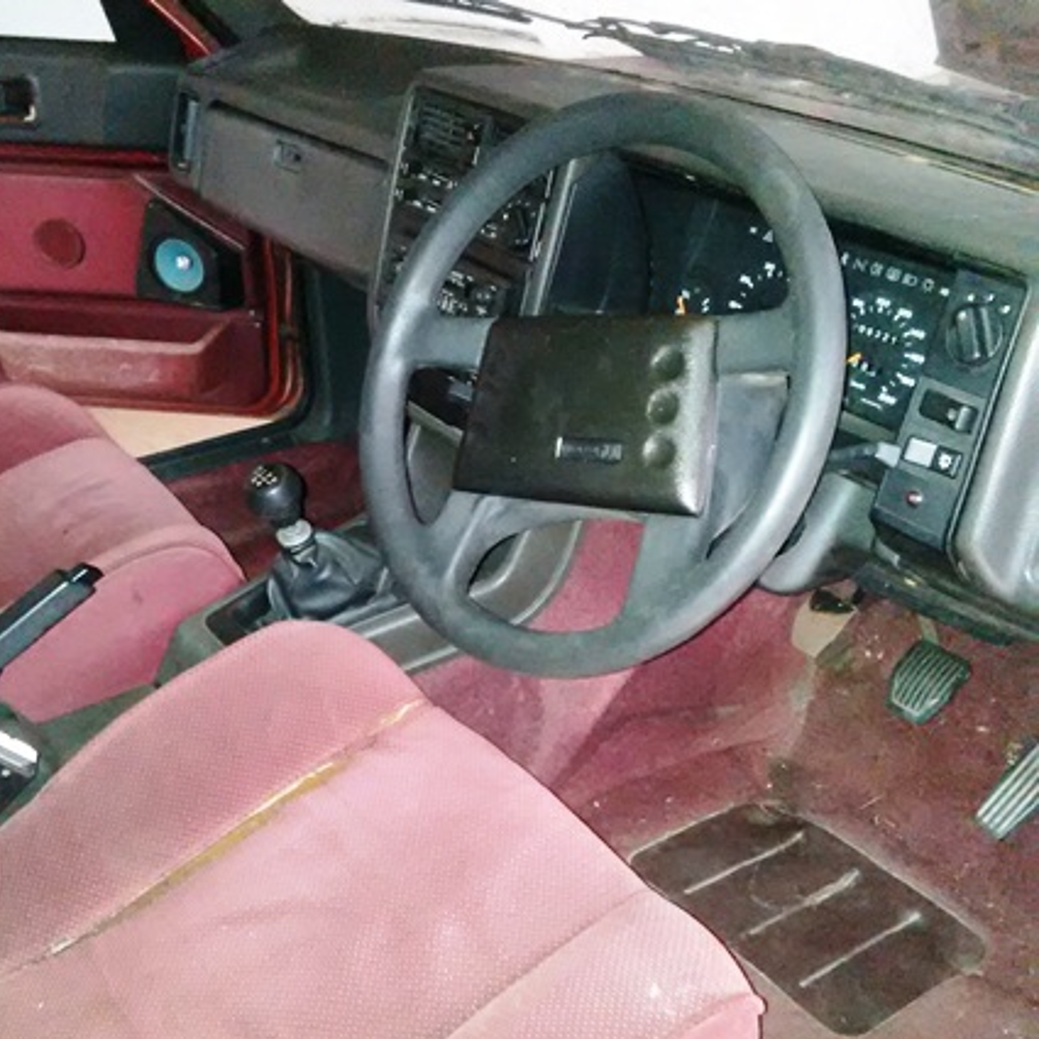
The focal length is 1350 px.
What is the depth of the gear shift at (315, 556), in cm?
122.5
